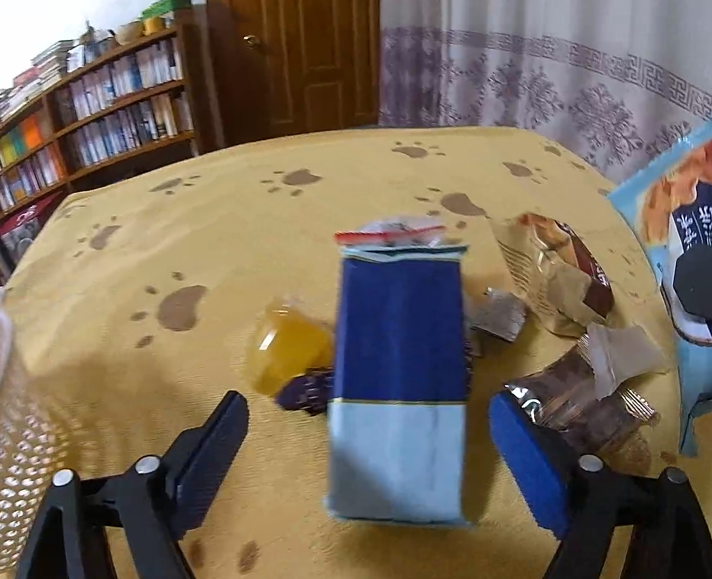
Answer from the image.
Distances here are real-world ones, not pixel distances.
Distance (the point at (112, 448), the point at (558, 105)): 0.800 metres
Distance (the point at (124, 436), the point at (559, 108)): 0.788 metres
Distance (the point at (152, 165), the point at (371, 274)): 1.826 metres
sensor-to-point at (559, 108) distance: 0.514 metres
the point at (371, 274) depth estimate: 0.143 metres
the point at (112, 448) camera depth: 0.132 metres
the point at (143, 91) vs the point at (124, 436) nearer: the point at (124, 436)
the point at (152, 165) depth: 1.459 metres
